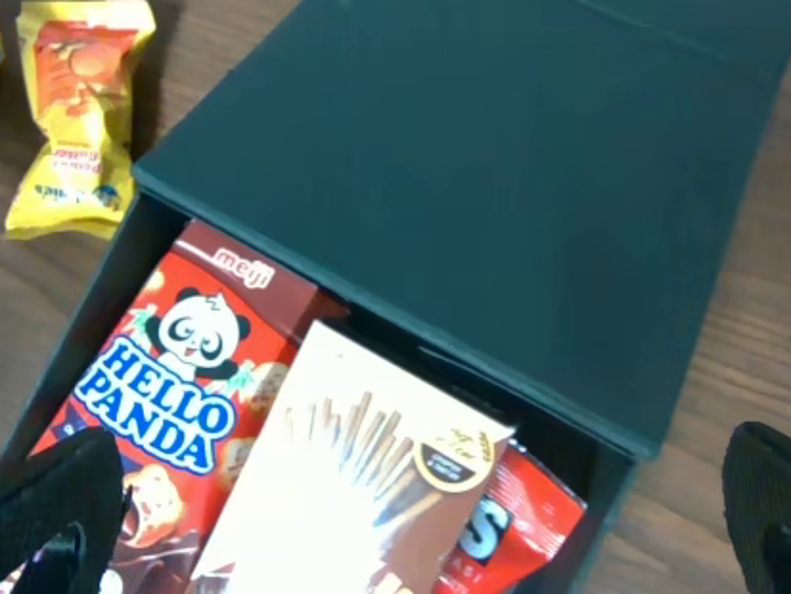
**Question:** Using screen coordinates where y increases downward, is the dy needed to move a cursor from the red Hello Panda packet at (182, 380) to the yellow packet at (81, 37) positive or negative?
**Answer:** negative

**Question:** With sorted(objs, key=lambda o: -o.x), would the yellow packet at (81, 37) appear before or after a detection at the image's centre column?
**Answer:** after

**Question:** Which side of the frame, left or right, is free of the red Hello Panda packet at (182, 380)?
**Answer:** right

